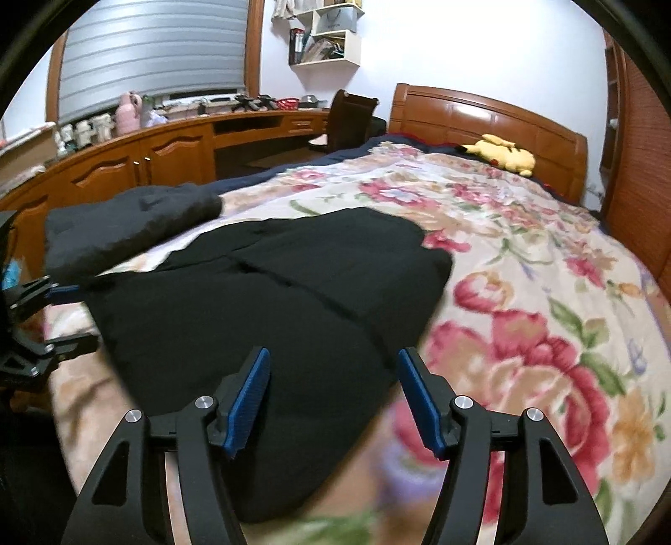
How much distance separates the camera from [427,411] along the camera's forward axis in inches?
2.89

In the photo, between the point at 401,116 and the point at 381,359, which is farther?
the point at 401,116

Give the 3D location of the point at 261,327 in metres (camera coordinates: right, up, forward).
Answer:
(-0.042, -0.026, 0.147)

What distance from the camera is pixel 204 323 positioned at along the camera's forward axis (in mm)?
146

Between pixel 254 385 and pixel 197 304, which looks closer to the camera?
pixel 254 385

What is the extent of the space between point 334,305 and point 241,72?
6.896ft

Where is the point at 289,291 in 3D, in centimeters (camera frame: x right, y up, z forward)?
(-3.0, -0.6, 17.3)

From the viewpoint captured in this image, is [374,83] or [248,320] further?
[374,83]

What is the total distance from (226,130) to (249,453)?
137.4 centimetres

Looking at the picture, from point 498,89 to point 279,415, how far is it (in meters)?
1.891

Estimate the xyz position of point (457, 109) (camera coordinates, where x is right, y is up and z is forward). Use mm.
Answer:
(746, 1059, 1248)

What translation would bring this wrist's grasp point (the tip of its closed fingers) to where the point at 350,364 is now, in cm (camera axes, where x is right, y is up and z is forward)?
(0.7, -0.7, 0.8)

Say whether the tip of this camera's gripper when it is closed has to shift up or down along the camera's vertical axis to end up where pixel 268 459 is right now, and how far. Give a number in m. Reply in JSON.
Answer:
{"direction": "down", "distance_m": 0.039}

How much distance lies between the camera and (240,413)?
0.073 m

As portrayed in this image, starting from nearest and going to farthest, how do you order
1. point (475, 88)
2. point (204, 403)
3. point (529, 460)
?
point (529, 460), point (204, 403), point (475, 88)

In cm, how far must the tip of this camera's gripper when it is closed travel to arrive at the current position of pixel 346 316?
3.4

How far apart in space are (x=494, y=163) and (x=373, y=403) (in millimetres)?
1520

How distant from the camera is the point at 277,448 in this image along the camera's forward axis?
96mm

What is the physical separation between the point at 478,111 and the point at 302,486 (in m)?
1.803

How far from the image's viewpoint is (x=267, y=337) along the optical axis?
5.56 inches

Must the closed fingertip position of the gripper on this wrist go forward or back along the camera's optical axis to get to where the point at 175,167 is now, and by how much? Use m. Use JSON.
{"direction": "forward", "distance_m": 0.771}

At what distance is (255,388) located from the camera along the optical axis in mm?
91

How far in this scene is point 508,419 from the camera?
0.066m

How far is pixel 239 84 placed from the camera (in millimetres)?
1448

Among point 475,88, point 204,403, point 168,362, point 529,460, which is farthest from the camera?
point 475,88

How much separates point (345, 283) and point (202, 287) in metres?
0.101

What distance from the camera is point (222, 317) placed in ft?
0.495
